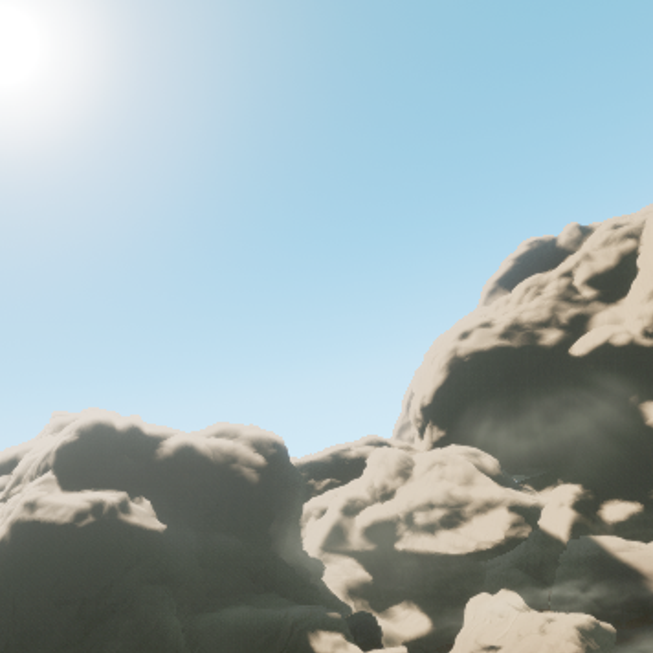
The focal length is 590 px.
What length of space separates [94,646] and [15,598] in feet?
24.7

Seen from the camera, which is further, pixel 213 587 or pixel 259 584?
pixel 259 584

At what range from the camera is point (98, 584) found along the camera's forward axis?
48.8 m

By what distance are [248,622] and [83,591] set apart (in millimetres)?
15292

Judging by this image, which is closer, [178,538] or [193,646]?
[193,646]

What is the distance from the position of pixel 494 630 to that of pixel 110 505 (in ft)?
139

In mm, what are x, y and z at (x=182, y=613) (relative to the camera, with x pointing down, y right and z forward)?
(27140, -13699, 54442)

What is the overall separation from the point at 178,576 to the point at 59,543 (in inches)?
475

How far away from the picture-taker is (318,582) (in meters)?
71.8

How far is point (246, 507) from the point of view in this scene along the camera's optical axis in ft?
227

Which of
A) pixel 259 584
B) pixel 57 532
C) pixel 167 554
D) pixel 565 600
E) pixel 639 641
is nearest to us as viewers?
pixel 57 532

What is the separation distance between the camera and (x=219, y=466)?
2913 inches

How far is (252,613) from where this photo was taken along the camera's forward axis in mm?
55204

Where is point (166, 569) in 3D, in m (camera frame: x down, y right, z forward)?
(23.52, -15.56, 55.42)

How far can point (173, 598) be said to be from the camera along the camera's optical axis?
174 ft

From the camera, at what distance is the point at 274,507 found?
7189cm

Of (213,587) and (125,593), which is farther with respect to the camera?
(213,587)

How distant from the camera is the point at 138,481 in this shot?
212ft

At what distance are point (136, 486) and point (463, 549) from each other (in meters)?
45.0

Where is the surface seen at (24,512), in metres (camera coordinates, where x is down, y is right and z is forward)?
(17.29, -27.67, 52.01)

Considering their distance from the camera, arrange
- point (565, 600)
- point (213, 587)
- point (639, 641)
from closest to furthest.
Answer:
point (213, 587)
point (639, 641)
point (565, 600)

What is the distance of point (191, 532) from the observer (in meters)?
61.5

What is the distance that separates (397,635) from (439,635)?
6.62 meters
